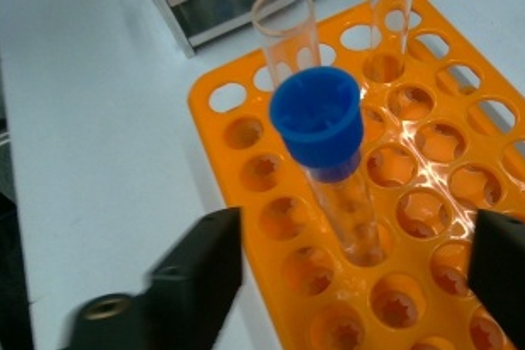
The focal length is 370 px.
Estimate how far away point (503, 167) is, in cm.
13.5
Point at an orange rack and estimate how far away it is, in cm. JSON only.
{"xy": [393, 338], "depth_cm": 11.5}
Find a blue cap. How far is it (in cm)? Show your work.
Position in the image: (315, 116)
Edges: (316, 68), (316, 172)
Apparent span = 172 - 68 = 104 px
Physical span: about 1.9 cm
Depth = focal length * physical span / apparent span = 370 * 1.9 / 104 = 6.8 cm
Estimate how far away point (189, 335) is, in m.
0.063
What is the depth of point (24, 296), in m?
0.310
